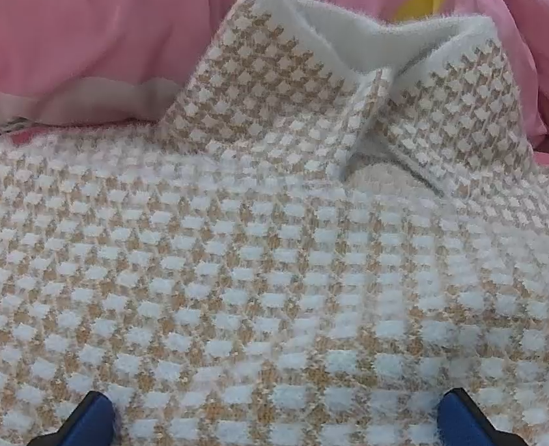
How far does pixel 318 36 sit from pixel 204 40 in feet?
0.224

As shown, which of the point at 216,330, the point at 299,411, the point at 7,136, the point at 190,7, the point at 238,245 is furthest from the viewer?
the point at 7,136

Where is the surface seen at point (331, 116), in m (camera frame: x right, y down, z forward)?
(0.034, -0.064, 0.231)

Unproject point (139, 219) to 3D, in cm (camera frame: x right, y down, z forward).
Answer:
(-5.5, -0.3, 15.7)

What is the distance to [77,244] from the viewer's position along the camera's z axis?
144 millimetres

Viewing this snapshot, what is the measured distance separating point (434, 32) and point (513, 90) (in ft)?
0.210

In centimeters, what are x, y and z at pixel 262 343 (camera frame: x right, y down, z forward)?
(-0.4, 3.6, 11.6)

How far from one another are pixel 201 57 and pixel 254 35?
4.3 cm

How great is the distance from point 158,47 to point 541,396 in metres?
0.254

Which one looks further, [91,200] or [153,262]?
[91,200]

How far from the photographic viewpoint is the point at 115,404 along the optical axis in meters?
0.101

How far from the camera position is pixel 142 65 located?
0.744 ft

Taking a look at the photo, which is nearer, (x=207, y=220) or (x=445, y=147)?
(x=207, y=220)

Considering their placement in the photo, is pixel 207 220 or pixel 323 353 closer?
pixel 323 353

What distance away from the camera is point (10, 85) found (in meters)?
0.213

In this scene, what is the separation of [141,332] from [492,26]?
0.887 ft

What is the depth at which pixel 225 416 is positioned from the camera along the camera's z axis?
0.321 ft

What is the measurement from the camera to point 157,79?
240 mm

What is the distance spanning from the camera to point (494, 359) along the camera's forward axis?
0.107 metres

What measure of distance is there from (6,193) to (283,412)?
156 mm

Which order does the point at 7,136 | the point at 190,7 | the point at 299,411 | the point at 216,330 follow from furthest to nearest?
the point at 7,136
the point at 190,7
the point at 216,330
the point at 299,411

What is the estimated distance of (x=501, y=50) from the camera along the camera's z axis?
216 millimetres

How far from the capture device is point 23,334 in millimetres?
111
